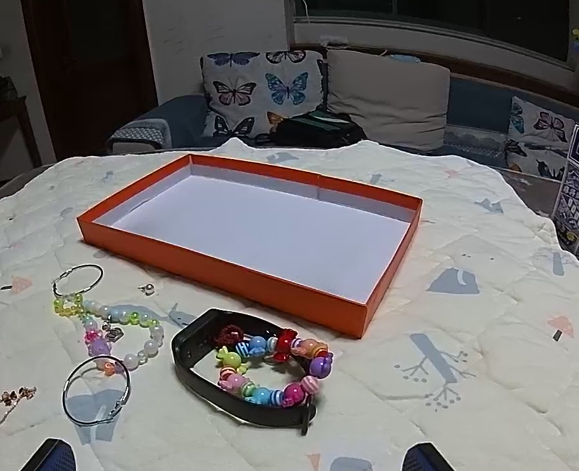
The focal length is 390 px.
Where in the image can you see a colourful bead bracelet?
[276,375]

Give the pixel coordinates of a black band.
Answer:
[210, 378]

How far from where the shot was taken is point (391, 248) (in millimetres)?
351

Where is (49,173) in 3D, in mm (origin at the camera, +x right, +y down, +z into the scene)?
(-430, -137, 619)

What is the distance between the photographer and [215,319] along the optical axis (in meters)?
0.24

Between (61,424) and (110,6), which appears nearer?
(61,424)

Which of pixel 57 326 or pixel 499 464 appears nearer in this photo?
pixel 499 464

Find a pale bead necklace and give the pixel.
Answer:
(114, 327)

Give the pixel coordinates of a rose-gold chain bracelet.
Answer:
(9,400)

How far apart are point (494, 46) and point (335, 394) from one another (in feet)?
9.45

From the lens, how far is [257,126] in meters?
1.86

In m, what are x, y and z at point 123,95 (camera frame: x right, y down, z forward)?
(-1.003, -0.948, 2.236)

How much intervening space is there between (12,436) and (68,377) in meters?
0.06

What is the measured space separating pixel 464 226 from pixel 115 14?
8.020 ft

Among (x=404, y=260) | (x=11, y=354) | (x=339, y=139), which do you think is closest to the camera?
(x=11, y=354)

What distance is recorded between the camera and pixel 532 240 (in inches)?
14.57

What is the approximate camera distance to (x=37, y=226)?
0.42m

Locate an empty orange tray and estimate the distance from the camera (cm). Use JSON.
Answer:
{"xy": [235, 273], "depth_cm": 28.1}

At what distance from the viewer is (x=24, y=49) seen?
199.5cm

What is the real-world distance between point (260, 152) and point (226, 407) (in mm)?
458

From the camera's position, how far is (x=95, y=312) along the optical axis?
271mm

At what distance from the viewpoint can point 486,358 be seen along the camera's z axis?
0.23 meters
